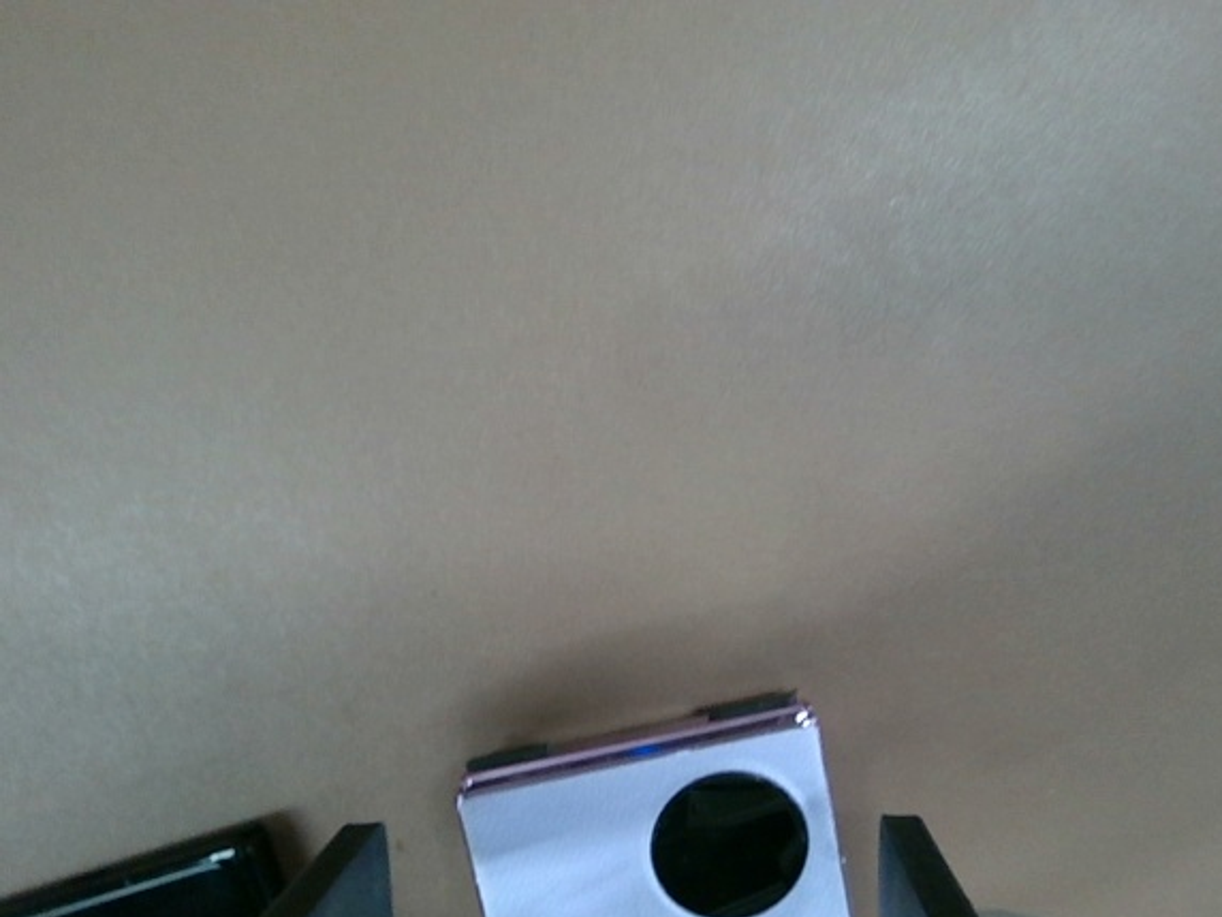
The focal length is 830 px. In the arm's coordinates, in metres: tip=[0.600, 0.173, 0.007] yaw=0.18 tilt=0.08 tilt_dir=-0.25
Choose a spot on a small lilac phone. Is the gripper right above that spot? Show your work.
Small lilac phone: pixel (667, 881)
Where the gripper would land: (638, 832)
Gap right in the image ≈ 0.005 m
Gap up in the image ≈ -0.011 m
Image right, in the arm's axes = (cos(yaw), sin(yaw)) = (cos(0.18), sin(0.18)) = (0.984, 0.179)
Image up, in the arm's axes = (-sin(yaw), cos(yaw)) = (-0.179, 0.984)
Move = gap right · image right + gap up · image up = 0.005 · (0.984, 0.179) + (-0.011) · (-0.179, 0.984) = (0.007, -0.010) m
Goal = tip + move = (0.600, 0.173) + (0.007, -0.010) = (0.607, 0.163) m
Length of the move = √(0.007² + (-0.010)²) = 0.012 m
Lined up (within 0.02 m)? 0.012 < 0.02, so yes
